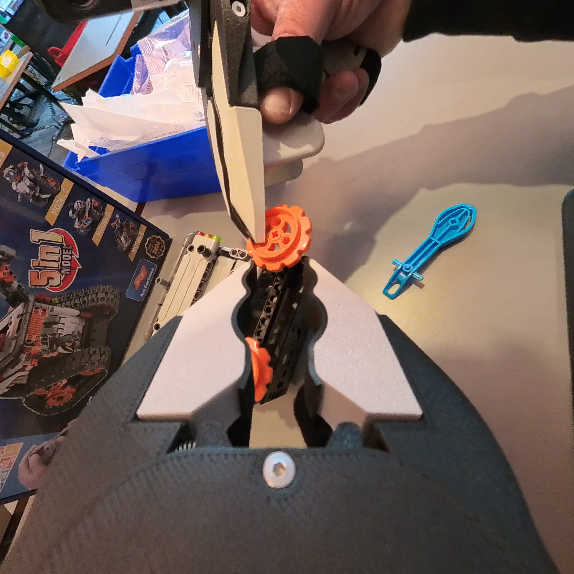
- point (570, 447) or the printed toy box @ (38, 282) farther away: printed toy box @ (38, 282)
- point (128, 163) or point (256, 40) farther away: point (128, 163)
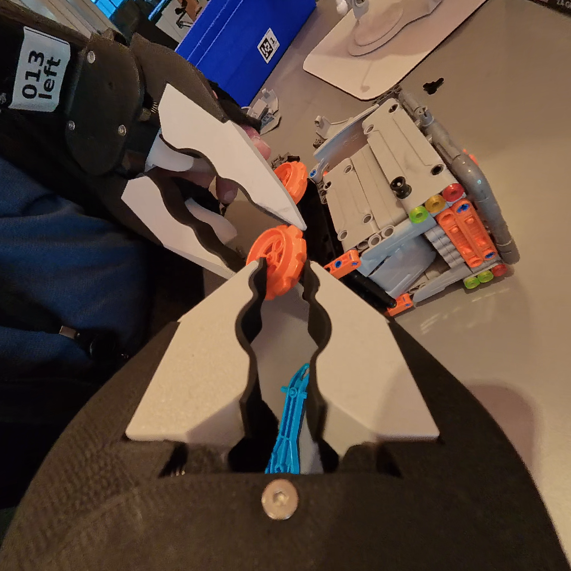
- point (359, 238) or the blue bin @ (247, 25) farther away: blue bin @ (247, 25)
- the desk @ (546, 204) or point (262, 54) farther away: point (262, 54)
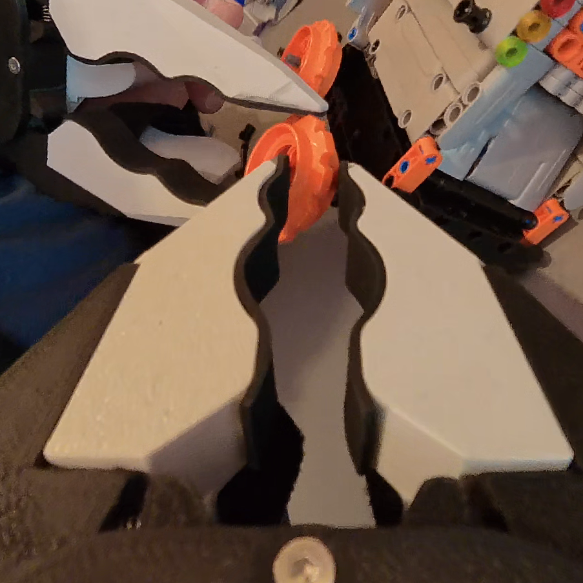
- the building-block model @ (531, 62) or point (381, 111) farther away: point (381, 111)
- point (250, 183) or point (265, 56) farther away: point (265, 56)
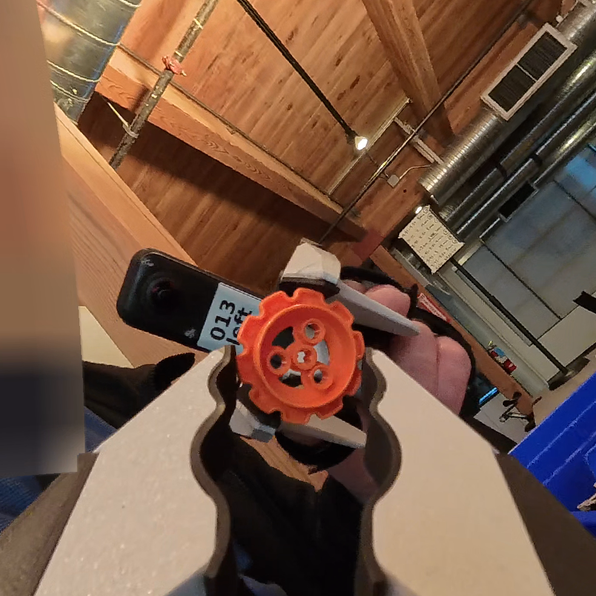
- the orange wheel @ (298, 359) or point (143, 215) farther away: point (143, 215)
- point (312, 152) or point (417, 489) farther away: point (312, 152)
